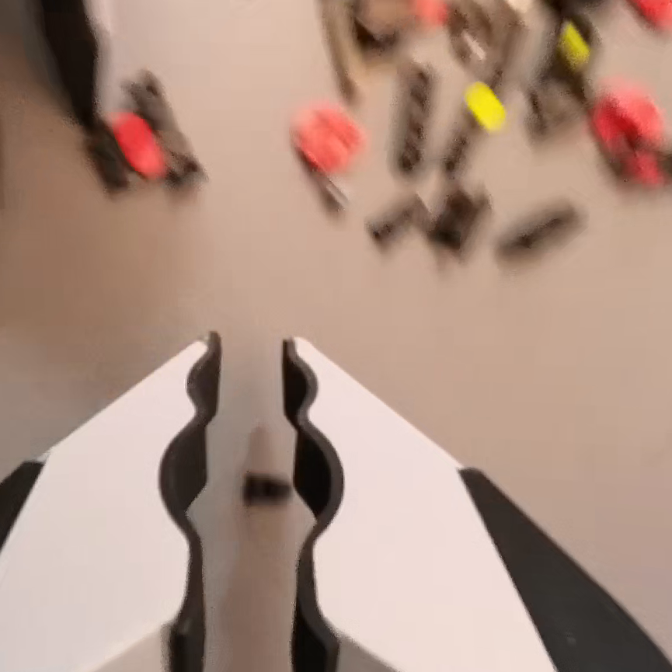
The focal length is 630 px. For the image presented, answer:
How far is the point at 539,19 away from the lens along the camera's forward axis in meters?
0.20

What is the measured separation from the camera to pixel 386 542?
0.263ft

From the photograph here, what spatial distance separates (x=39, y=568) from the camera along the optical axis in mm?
70

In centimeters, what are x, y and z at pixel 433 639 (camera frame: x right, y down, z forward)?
(1.0, 3.4, 6.8)

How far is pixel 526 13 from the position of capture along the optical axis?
201mm

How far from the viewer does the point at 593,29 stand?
0.20m

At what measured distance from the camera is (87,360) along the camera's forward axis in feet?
0.55

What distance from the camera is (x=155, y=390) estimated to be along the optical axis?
0.355 feet

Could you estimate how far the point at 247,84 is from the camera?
0.586 feet

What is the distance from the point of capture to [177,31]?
0.566 feet
